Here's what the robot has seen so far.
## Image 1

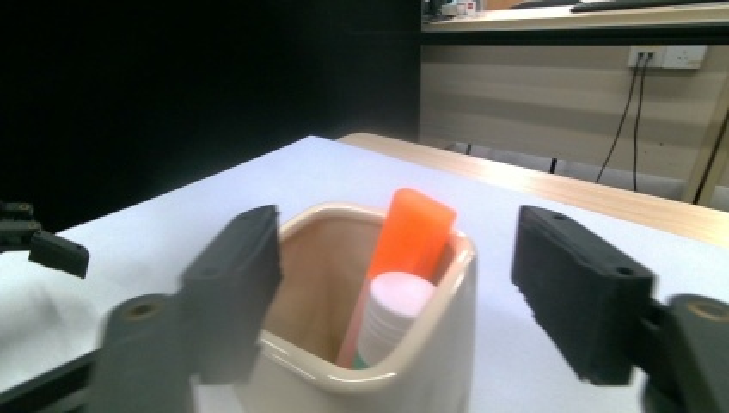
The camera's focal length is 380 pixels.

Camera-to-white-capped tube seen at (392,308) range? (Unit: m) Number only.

0.120

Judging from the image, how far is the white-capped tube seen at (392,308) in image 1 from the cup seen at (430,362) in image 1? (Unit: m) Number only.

0.020

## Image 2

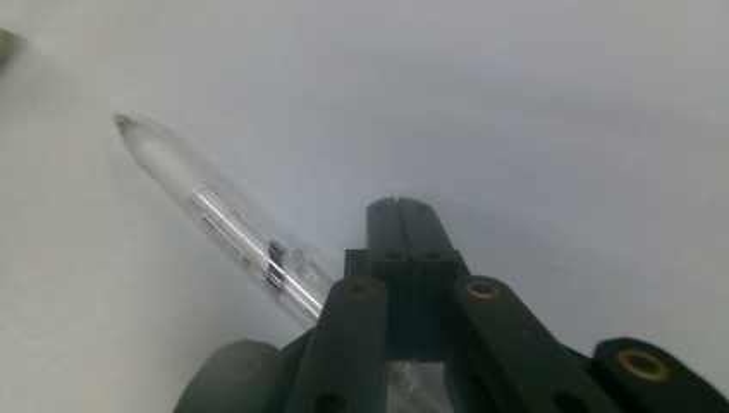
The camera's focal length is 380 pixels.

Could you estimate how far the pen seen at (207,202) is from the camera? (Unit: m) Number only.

0.122

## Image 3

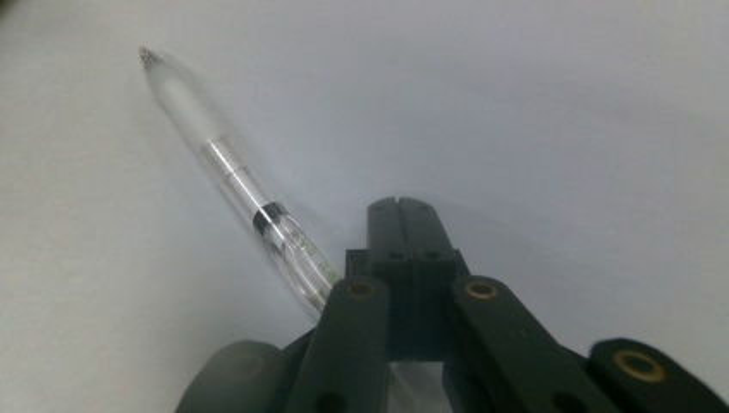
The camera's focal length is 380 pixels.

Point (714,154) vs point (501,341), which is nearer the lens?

point (501,341)

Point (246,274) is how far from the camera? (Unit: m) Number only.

0.111

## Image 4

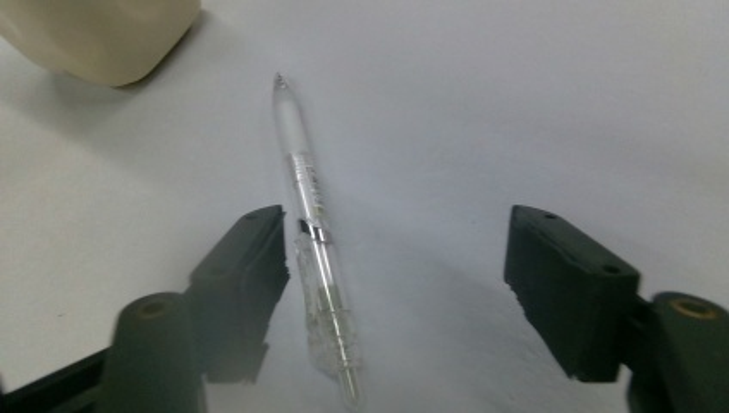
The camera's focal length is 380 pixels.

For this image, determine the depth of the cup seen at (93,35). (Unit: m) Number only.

0.164

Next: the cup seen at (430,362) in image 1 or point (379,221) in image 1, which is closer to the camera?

cup seen at (430,362) in image 1

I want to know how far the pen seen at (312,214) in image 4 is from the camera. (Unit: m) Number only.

0.152

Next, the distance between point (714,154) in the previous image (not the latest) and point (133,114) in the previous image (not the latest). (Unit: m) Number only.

0.199

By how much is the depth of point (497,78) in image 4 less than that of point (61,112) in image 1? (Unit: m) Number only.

0.526

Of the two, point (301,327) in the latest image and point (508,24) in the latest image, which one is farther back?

point (508,24) in the latest image

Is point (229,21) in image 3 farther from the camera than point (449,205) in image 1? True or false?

False

